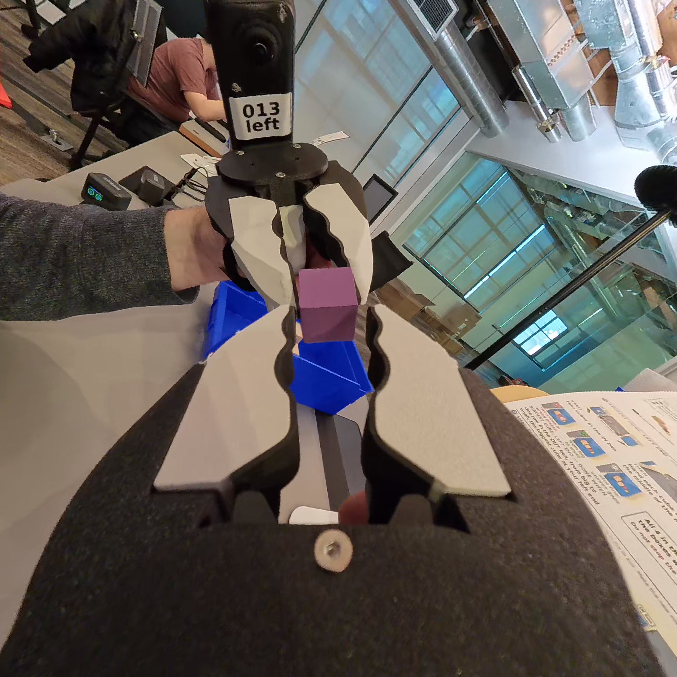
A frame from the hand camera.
nearer the camera? point 488,114 or point 618,6
point 618,6
distance from camera to point 156,148 (centimeters)?
approx. 115 cm
Which one is more distant from the lens: point 117,57 or point 257,356?
point 117,57
Farther one, point 581,607 or point 552,74?
point 552,74
Please compute the straight-line distance between point 552,74 and point 618,6. Use centimeters.
approx. 80 cm
How far does point 257,356 sit from point 488,114 (centimeters)?
approx. 536 cm
